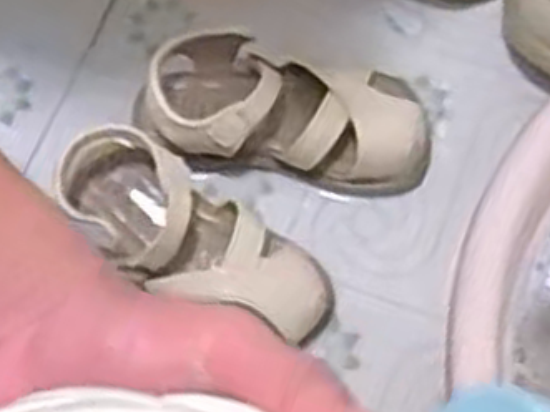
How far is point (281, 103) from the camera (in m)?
0.610
